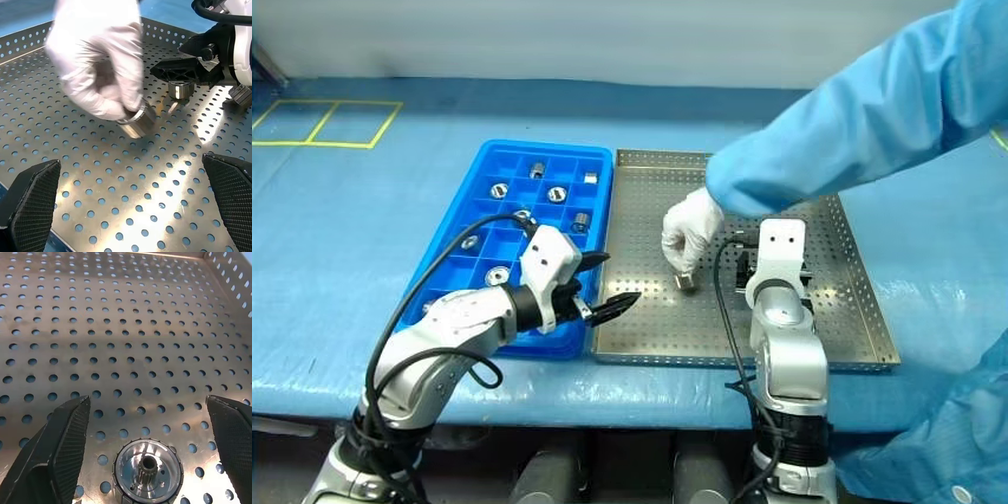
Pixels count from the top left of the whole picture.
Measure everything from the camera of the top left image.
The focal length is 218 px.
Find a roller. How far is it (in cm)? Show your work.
Position in the image: (136, 123)
Edge pixels: (126, 133), (154, 110)
Size in pixels = √((154 − 126)² + (133 − 110)²) = 36 px
Real size ≈ 3.7 cm
Distance = focal length × real size ÷ size in pixels = 218 × 3.7 ÷ 36 = 22.4 cm
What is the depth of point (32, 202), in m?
0.07
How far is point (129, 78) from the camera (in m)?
0.17
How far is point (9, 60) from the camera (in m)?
0.37
